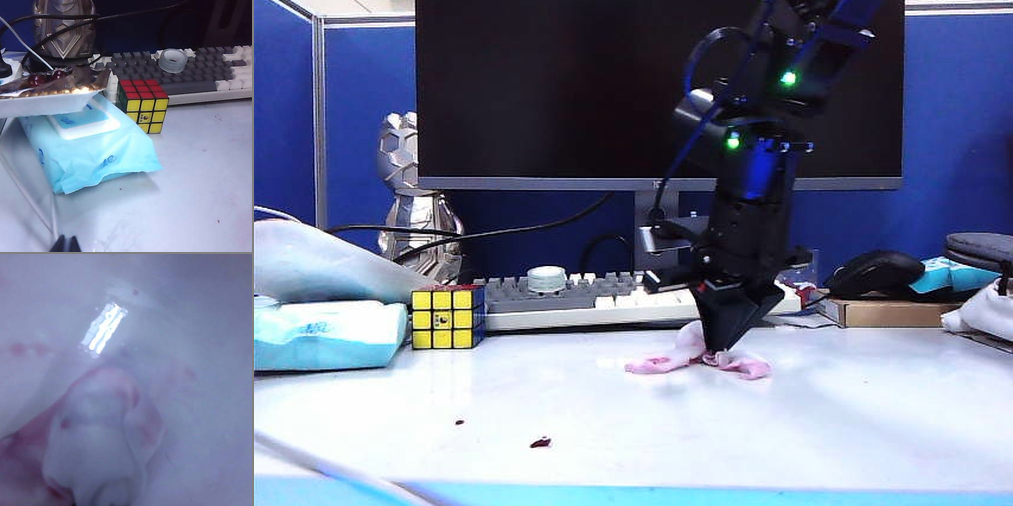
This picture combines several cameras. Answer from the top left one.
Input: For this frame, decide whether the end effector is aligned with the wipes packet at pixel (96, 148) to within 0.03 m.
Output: no
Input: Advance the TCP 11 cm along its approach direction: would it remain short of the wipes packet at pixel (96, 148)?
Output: yes
